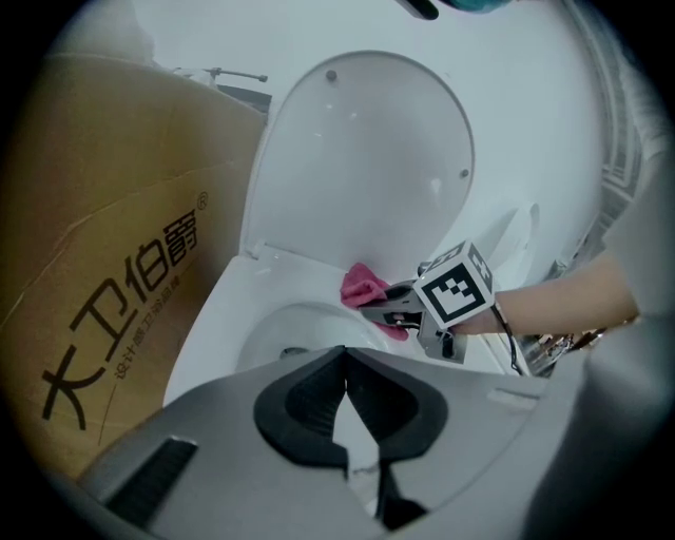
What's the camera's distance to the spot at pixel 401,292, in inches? About 10.0 inches.
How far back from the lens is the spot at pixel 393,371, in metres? It's 0.069 metres away.
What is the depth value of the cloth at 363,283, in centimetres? About 25.4 centimetres.
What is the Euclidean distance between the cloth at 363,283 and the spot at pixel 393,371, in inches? Just about 7.4 inches.
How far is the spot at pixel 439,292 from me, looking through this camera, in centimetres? Roughly 15.1 centimetres from the viewpoint.
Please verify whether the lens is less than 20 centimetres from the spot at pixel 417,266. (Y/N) N
